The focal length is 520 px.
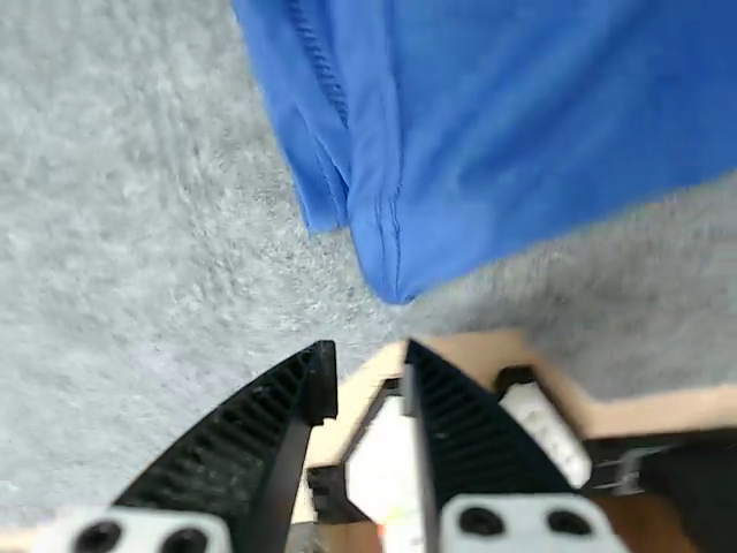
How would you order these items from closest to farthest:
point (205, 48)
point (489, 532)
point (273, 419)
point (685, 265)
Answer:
point (489, 532), point (273, 419), point (205, 48), point (685, 265)

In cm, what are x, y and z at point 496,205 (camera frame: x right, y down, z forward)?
(5.2, -2.3, 19.2)

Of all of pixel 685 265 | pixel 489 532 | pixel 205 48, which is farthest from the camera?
pixel 685 265

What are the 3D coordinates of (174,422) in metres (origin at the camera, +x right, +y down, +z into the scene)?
(-0.086, 0.072, 0.249)

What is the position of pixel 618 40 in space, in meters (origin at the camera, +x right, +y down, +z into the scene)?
(0.086, -0.074, 0.171)

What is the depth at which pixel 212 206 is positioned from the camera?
196mm

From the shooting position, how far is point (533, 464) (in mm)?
86

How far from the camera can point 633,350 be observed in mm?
229

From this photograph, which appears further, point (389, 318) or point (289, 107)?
point (389, 318)

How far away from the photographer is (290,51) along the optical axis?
0.169 m

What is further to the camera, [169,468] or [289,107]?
[289,107]

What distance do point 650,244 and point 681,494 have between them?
4.98 inches

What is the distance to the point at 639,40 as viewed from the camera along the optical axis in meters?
0.171

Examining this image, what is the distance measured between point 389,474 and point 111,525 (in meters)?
0.190

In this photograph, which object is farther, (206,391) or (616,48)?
(206,391)

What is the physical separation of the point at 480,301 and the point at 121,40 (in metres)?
0.161

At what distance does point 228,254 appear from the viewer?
0.205 meters

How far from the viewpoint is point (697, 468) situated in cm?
24.5

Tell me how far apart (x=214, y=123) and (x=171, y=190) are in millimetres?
31

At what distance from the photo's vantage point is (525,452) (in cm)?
9.0

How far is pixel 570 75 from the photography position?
17.5 cm

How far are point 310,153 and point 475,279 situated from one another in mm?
83

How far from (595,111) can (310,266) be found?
0.117 metres
